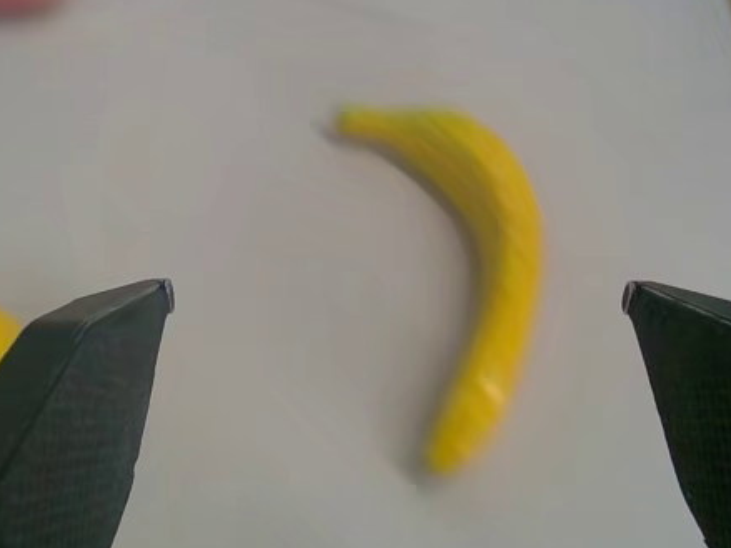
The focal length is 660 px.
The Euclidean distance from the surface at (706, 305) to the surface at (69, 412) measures three inches.
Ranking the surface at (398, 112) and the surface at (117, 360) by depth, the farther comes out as the surface at (398, 112).
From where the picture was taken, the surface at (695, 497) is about three inches away.
